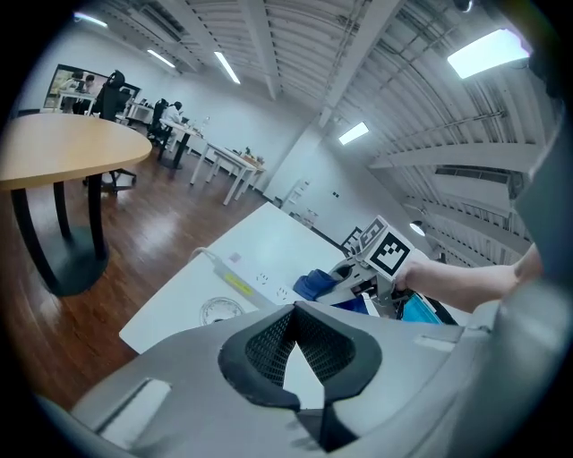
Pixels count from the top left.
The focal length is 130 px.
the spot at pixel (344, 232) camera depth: 4.25 m
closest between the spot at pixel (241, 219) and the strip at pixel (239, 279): the strip at pixel (239, 279)
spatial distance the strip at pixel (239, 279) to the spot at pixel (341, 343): 0.18 m
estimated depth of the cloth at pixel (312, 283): 0.24 m
